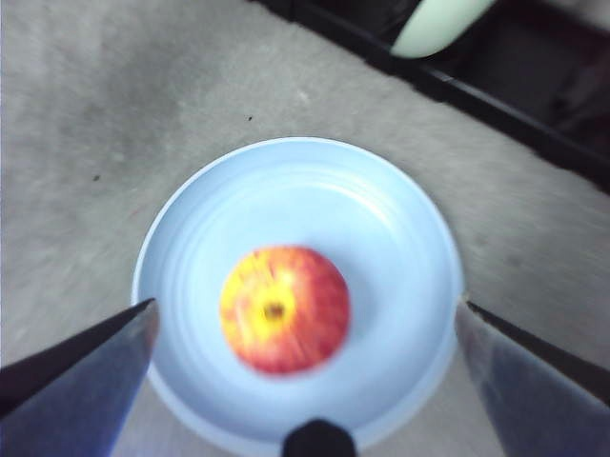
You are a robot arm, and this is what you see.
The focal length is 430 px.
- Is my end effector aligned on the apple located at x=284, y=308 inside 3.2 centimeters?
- no
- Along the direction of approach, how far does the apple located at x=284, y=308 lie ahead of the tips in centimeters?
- around 7.0 centimeters
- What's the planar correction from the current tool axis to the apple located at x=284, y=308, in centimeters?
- left 1.4 centimeters and down 4.3 centimeters
